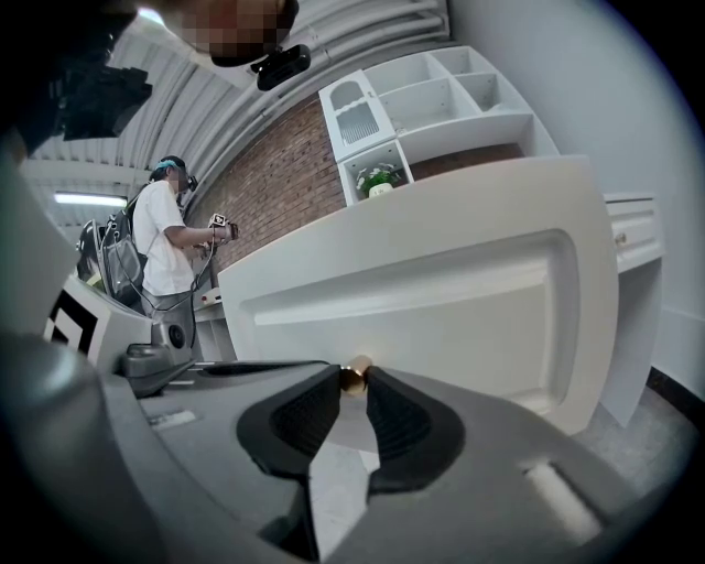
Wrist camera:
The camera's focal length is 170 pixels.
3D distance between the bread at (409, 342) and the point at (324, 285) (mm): Not in this picture
the point at (388, 260) camera range (mm): 101
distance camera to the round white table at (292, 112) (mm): No round white table in view
the point at (426, 347) z-depth (mm): 99
